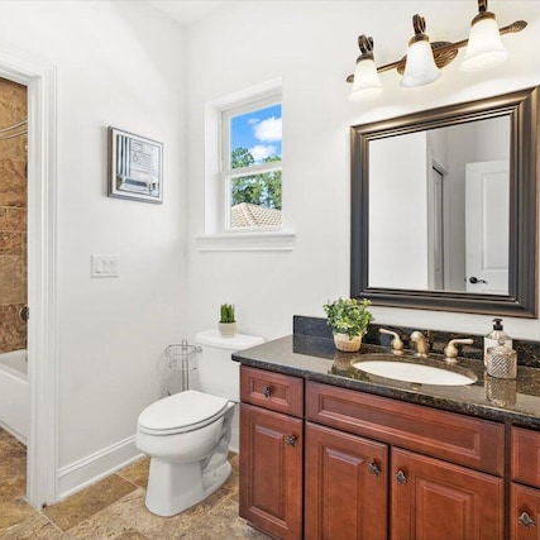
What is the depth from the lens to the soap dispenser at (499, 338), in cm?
140.9
